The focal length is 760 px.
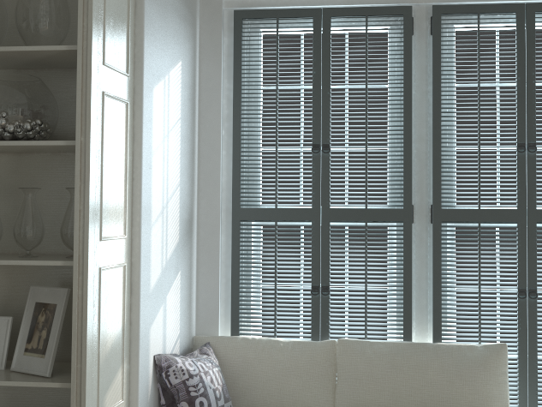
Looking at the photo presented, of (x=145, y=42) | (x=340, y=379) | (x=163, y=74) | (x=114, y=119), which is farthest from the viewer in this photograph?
(x=340, y=379)

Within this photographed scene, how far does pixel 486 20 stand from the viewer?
3.54 metres

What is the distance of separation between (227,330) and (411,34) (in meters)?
1.67

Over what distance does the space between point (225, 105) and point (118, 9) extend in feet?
3.39

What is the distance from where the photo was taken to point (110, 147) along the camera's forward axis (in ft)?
9.00

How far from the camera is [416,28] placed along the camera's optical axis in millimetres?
3585

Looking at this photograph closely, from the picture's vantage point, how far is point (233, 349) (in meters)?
3.59

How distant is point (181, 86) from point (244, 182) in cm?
58

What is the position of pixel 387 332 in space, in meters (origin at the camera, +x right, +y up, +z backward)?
(0.55, -0.61, -3.55)

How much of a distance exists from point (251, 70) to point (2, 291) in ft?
5.06

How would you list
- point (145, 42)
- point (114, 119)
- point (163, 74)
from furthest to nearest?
point (163, 74) → point (145, 42) → point (114, 119)

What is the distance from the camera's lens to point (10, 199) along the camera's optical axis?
3023 mm

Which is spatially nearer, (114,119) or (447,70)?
(114,119)

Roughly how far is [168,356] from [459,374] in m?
1.28

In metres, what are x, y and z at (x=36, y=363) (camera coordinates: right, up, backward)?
(-0.82, -0.56, -2.75)

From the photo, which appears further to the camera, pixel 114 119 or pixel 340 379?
pixel 340 379

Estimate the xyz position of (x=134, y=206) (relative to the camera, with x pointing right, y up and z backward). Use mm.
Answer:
(-519, -12, -2951)

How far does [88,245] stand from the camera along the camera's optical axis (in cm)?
256

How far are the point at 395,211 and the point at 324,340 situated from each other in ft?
2.26

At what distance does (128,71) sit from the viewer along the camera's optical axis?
9.47ft

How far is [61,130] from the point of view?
9.81 feet

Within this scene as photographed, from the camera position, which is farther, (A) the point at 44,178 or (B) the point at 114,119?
(A) the point at 44,178

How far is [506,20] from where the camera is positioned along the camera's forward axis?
11.6ft
